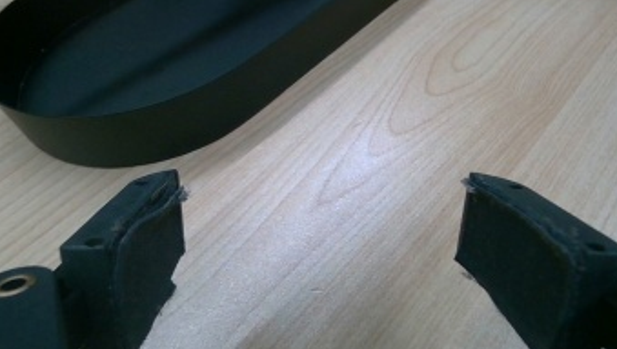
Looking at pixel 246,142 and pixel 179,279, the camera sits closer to pixel 179,279.
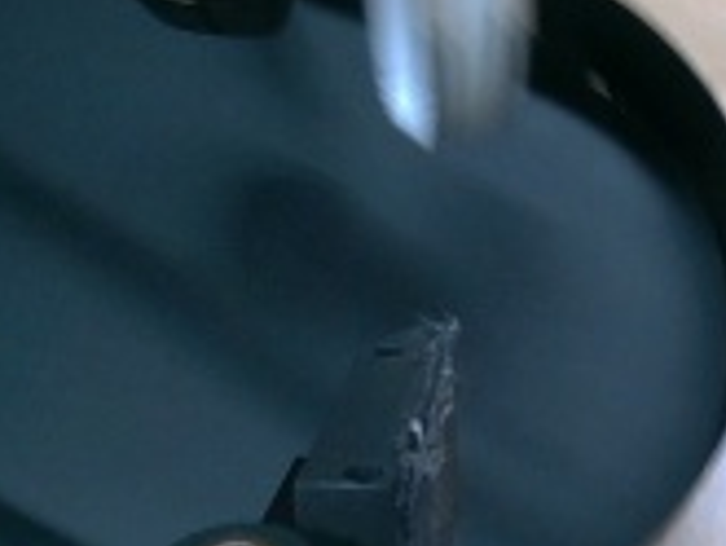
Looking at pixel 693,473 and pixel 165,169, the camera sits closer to pixel 693,473.
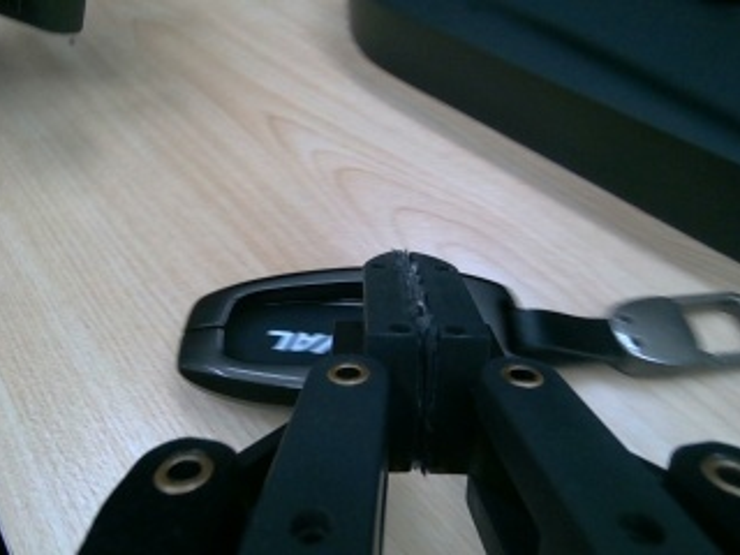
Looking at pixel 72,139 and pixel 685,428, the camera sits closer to pixel 685,428.
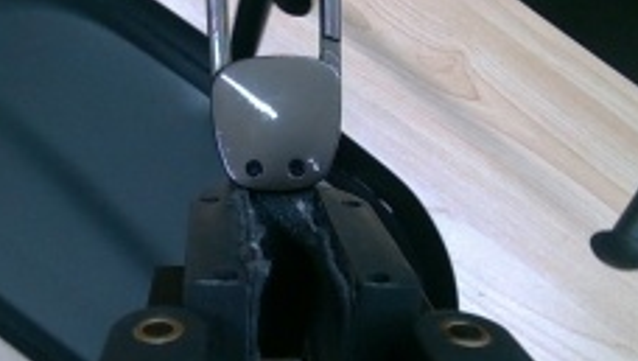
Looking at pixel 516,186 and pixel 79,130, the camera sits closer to pixel 79,130.
